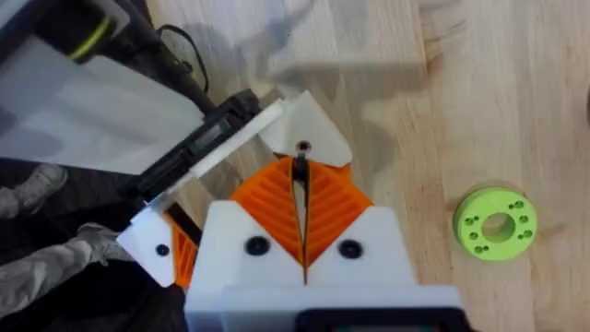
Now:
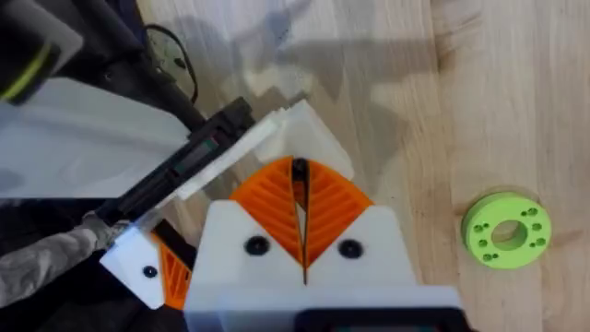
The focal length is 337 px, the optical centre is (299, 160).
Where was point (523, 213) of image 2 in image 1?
[510, 206]
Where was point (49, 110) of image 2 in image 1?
[97, 81]
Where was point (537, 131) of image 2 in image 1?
[521, 129]
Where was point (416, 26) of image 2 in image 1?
[406, 32]
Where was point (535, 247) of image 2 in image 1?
[523, 239]
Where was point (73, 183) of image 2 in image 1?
[105, 155]
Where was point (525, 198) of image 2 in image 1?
[511, 192]
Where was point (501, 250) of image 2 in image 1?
[491, 242]
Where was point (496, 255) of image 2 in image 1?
[486, 248]
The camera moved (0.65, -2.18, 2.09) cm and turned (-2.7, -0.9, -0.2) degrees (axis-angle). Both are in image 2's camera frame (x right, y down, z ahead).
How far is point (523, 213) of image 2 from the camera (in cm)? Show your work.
Same point in image 1: (510, 206)
Lens distortion: small
With the camera's turn undone = (510, 206) rotated by (2.7, 0.9, 0.2) degrees = (516, 191)
Disparity in y = 191 - 213 = -22 px
Pixels from centre = 191 - 160 = 31 px
Depth = (focal length · move down - pixels from centre · move ahead) / disparity = (337 · (-2.18) - 31 · 2.09) / (-22) = (-734.66 - 64.79) / (-22) = -799.45 / (-22) = 36.3 cm
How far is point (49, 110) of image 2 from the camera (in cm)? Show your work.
Same point in image 1: (97, 81)
Lens distortion: small
With the camera's turn undone = (97, 81) rotated by (2.7, 0.9, 0.2) degrees = (102, 64)
Disparity in x = 102 - 49 = 53 px
Pixels from centre = 102 - 299 = -197 px
Depth = (focal length · move right - pixels from centre · move ahead) / disparity = (337 · 0.65 - (-197) · 2.09) / 53 = (219.05 - (-411.73)) / 53 = 630.78 / 53 = 11.9 cm
